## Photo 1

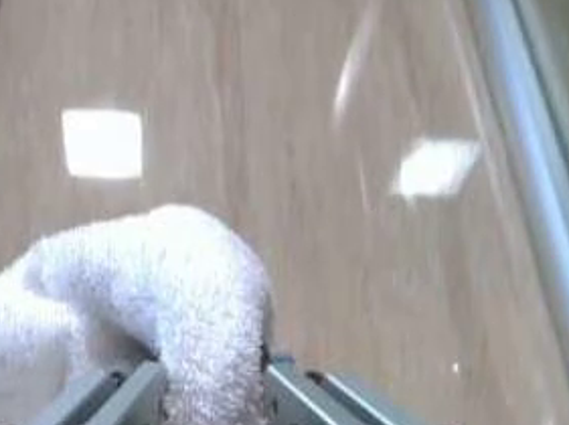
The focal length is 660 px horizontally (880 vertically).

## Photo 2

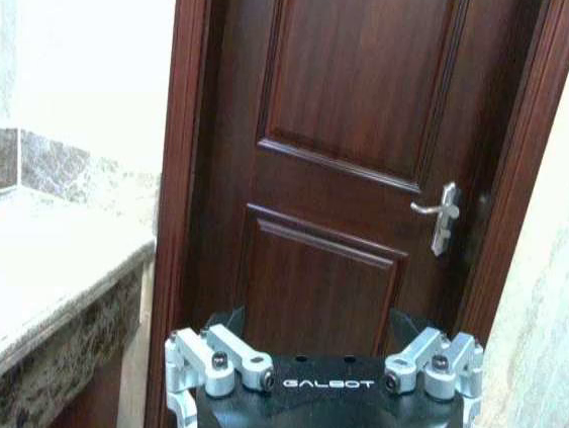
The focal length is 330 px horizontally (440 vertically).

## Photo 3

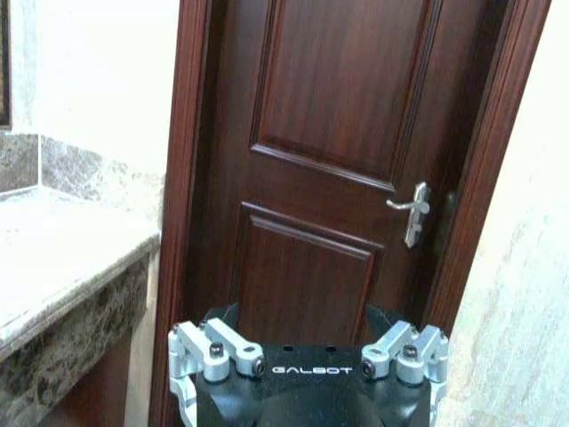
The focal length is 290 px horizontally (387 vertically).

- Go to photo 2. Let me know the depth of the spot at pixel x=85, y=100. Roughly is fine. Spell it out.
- Eighty-one centimetres
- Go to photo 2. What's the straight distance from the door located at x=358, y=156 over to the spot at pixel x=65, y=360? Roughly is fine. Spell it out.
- Sixty-nine centimetres
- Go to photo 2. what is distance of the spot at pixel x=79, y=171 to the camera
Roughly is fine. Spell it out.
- Eighty-three centimetres
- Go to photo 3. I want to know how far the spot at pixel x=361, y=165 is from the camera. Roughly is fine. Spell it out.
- Eighty-two centimetres
